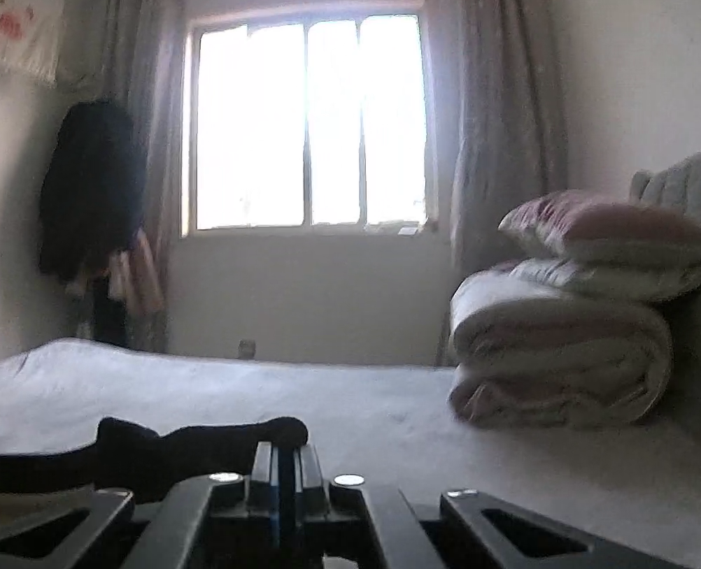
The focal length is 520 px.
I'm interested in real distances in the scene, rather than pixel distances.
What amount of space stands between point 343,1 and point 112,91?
4.550 ft

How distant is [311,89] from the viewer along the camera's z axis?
8.994ft

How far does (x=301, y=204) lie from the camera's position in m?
2.772

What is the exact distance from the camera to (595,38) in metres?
1.836

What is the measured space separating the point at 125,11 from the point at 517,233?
2.534 meters

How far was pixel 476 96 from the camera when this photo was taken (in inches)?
94.42

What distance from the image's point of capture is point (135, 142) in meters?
2.570

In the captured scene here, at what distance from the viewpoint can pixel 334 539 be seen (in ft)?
0.283

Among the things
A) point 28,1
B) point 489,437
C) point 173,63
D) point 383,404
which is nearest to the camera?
point 489,437

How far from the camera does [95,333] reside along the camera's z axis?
2533mm

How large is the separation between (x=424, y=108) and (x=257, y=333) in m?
1.479

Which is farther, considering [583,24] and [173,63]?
[173,63]

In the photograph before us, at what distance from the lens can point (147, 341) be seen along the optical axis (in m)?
2.638

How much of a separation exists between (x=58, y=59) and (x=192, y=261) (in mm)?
1383

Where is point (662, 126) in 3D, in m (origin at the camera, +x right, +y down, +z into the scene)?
(0.986, -0.506, 1.368)

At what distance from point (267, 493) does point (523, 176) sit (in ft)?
8.391

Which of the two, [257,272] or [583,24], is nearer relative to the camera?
[583,24]

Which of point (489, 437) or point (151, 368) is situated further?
point (151, 368)

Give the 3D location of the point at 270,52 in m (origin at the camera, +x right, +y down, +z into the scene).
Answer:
(-0.422, -1.341, 2.751)

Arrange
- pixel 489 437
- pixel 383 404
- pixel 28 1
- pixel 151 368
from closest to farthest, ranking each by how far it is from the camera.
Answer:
pixel 489 437, pixel 383 404, pixel 151 368, pixel 28 1

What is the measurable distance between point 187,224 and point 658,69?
94.20 inches

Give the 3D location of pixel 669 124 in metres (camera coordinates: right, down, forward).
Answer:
(0.979, -0.497, 1.311)

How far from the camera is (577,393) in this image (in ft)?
3.273
